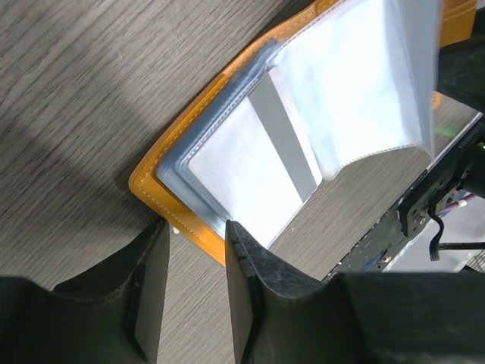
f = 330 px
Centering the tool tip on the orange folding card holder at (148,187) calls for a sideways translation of 0.7 inches left.
